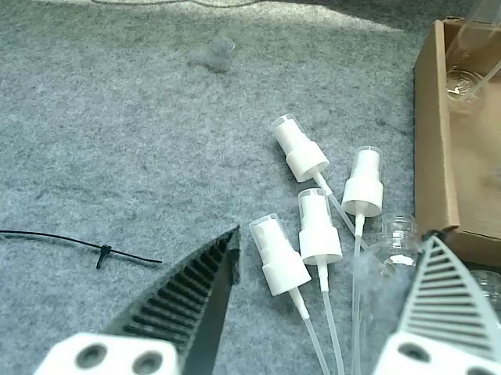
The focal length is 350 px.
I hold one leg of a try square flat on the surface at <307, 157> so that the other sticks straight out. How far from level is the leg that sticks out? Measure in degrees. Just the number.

73

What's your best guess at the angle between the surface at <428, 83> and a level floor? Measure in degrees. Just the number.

87

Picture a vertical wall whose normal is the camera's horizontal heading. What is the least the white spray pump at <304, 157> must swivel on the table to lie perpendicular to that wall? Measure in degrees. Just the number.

30

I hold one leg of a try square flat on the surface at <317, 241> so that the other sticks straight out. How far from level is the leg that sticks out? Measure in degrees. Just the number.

79

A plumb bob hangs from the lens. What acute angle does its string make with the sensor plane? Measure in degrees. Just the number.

64

